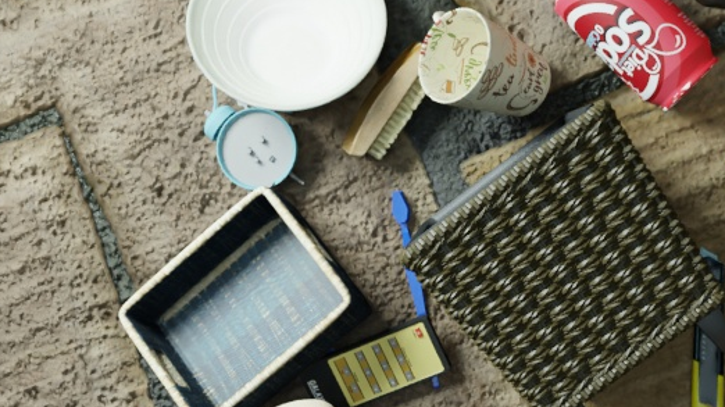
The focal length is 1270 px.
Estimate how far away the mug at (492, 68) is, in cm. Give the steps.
Edges: (417, 69), (550, 70)
True size parallel to the image plane ≈ 11.6 cm
Size in the image = √((550 − 417)² + (70 − 69)²) = 133 px
Distance = focal length × true size ÷ size in the image = 1270 × 11.6 ÷ 133 = 110.8 cm
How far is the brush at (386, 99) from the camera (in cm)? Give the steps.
Edges: (421, 45), (343, 149)
True size parallel to the image plane ≈ 11.8 cm
Size in the image = √((421 − 343)² + (149 − 45)²) = 130 px
Distance = focal length × true size ÷ size in the image = 1270 × 11.8 ÷ 130 = 115.3 cm
